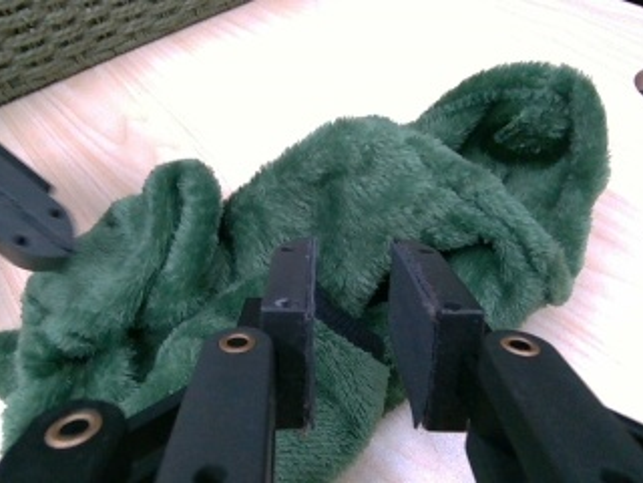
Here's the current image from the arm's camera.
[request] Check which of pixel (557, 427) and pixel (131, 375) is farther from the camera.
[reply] pixel (131, 375)
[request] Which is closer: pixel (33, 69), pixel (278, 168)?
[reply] pixel (278, 168)
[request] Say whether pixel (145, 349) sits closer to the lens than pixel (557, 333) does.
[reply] yes
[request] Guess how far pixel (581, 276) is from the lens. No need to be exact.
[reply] approximately 20 centimeters
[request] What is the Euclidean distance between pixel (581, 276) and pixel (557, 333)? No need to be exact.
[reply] approximately 3 centimeters
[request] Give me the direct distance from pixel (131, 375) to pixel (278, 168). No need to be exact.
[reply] approximately 9 centimeters
